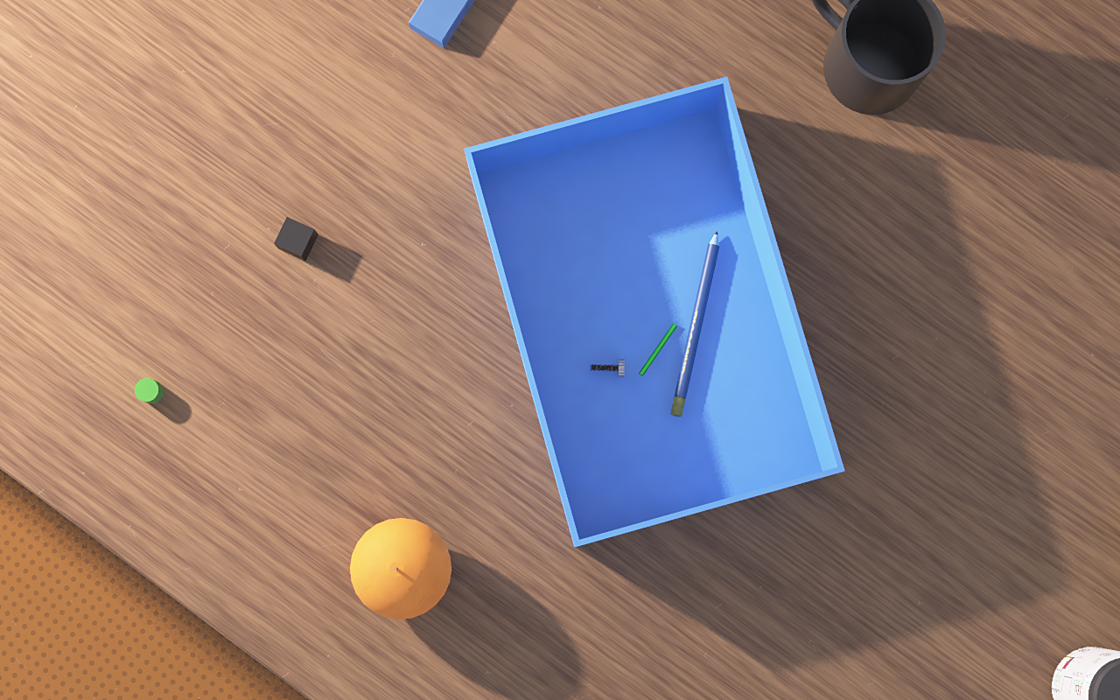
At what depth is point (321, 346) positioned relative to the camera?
1311 millimetres

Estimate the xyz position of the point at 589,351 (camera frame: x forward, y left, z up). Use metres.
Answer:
(1.307, -0.022, -0.001)

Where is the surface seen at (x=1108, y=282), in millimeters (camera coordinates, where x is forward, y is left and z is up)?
(1316, -421, 52)

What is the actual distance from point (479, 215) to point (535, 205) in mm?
44

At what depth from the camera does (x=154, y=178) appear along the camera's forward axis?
132.6 cm

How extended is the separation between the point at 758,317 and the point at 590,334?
129mm

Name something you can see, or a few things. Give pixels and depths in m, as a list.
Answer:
- bolt (611, 367): 1.296 m
- pen (696, 327): 1.300 m

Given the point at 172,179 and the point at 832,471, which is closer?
the point at 832,471

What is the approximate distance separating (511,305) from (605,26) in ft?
0.829

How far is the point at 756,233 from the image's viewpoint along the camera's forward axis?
129.6cm

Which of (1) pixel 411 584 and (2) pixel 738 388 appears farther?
(2) pixel 738 388

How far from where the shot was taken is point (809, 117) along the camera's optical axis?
1331mm

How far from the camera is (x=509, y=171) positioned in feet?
4.342

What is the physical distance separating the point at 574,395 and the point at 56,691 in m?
0.883

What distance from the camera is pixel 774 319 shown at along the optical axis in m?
1.310

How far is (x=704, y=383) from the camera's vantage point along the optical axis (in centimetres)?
130.4

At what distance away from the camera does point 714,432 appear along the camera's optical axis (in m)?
1.300
